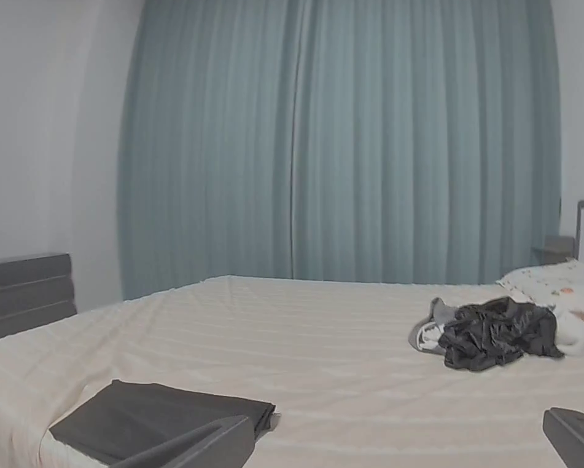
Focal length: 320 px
Query: Report the point-to-point distance between pixel (437, 420) and pixel (150, 195). Report lengths in meters. Roughly is fine. Format: JSON
Result: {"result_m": 2.6}
Query: depth of pixel (460, 114)
Report lengths in meters. Roughly is fine. Format: JSON
Result: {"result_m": 1.7}
Query: Which one's further back, pixel (437, 420) or pixel (161, 1)? Format: JSON
Result: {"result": "pixel (161, 1)"}
Query: Pixel (150, 195) or pixel (354, 321): which one is farther away from the camera? Format: JSON
Result: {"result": "pixel (150, 195)"}
Query: Could you estimate how far pixel (287, 201) is from the camera, in meters? Roughly is fine. Format: JSON
Result: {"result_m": 2.1}
Query: Say the depth of pixel (438, 132). Report lengths in meters. Roughly is fine. Format: JSON
Result: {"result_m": 1.7}
